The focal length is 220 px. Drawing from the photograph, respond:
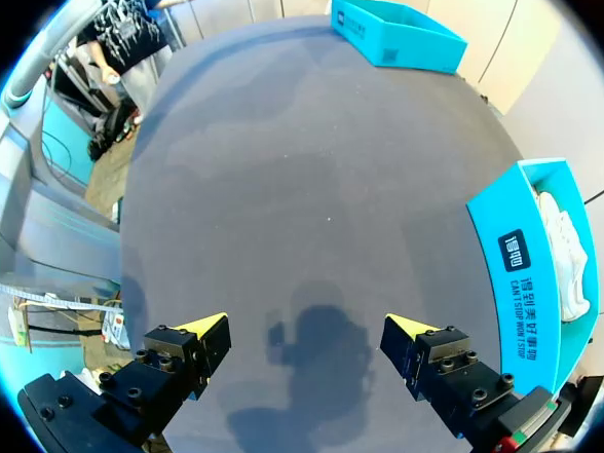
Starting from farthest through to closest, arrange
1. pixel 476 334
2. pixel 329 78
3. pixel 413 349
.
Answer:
pixel 329 78 → pixel 476 334 → pixel 413 349

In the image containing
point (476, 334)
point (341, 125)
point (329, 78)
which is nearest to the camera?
point (476, 334)

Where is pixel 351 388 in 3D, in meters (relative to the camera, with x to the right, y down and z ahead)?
(0.066, 0.218, 0.226)

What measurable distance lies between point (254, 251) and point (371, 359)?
0.220 m

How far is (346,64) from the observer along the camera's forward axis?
430 mm

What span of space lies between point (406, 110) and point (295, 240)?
354 millimetres

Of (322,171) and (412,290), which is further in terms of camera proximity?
(322,171)

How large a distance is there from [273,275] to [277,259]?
0.076 ft

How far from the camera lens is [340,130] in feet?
1.158

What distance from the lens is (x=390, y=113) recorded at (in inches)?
14.32

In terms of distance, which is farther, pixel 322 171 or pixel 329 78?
pixel 329 78

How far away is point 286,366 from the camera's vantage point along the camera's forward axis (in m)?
0.243

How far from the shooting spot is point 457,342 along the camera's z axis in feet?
0.196

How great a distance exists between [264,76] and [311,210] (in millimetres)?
379

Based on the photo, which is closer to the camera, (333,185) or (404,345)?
(404,345)

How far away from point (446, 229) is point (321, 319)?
0.235 m

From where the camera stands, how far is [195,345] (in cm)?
7.0

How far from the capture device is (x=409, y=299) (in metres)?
0.259

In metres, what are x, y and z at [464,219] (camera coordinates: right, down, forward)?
(0.271, -0.016, 0.287)

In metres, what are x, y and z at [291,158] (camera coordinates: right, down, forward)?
(-0.018, -0.110, 0.340)

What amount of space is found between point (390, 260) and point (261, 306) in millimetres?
187

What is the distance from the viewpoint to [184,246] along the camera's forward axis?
0.306 meters

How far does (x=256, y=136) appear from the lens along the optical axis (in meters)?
0.362
